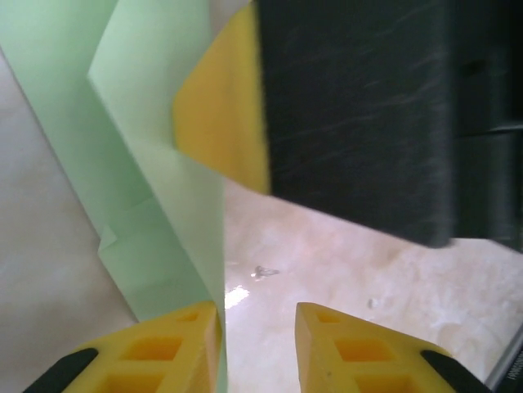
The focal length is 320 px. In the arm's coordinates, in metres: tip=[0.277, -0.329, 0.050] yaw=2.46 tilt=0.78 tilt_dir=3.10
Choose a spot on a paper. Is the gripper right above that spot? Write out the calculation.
Paper: pixel (139, 106)
Spot straight below the gripper: (202, 288)
Error right in the image ≈ -0.025 m
Error up in the image ≈ 0.063 m
Image right, in the arm's axes = (cos(yaw), sin(yaw)) = (cos(2.46), sin(2.46)) = (-0.777, 0.630)
Image up, in the arm's axes = (-sin(yaw), cos(yaw)) = (-0.630, -0.777)
Move = error right × image right + error up × image up = -0.025 × (-0.777, 0.630) + 0.063 × (-0.630, -0.777) = (-0.020, -0.065) m
Goal = tip + move = (0.277, -0.329) + (-0.020, -0.065) = (0.257, -0.394) m
Length of the move = √((-0.020)² + (-0.065)²) = 0.068 m
Lined up (within 0.02 m)? 0.068 ≥ 0.02, so no
